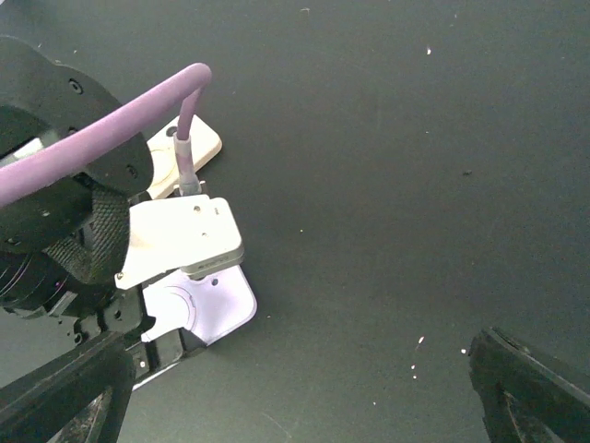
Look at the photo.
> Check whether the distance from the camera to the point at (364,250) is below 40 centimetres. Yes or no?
Yes.
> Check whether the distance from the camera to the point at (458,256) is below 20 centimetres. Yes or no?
No.
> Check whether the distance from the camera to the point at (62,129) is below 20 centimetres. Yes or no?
Yes.
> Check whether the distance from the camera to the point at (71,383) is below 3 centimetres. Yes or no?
No.
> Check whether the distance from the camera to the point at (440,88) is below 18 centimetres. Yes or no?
No.
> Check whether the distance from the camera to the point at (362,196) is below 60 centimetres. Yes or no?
Yes.
